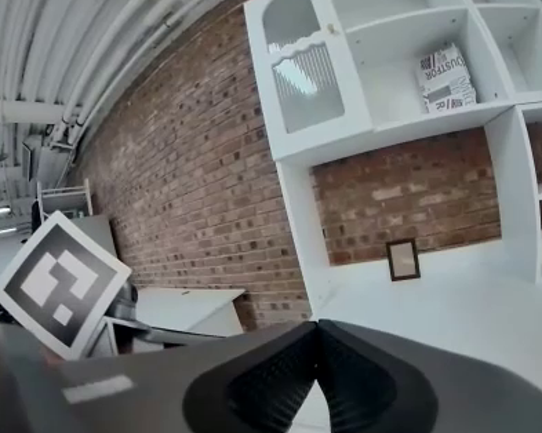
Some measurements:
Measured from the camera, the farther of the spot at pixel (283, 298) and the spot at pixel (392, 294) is the spot at pixel (283, 298).
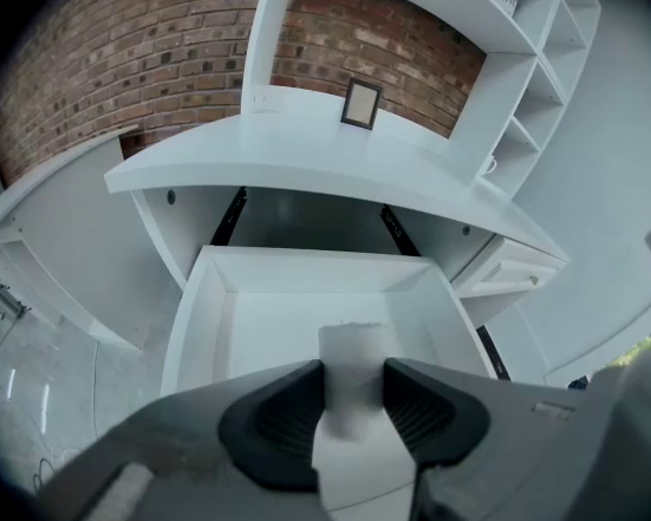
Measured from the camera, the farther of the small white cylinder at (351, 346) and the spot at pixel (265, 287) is the spot at pixel (265, 287).
